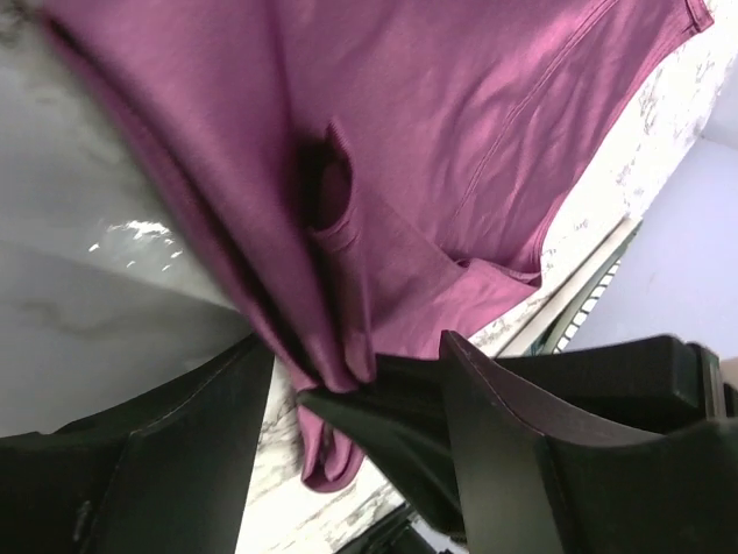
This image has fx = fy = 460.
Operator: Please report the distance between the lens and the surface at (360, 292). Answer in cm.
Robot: 13.8 cm
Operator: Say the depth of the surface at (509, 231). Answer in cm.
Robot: 27.0 cm
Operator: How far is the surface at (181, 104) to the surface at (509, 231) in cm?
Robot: 22.0 cm
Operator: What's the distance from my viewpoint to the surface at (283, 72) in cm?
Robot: 10.0 cm
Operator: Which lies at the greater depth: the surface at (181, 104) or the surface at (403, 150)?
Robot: The surface at (403, 150)
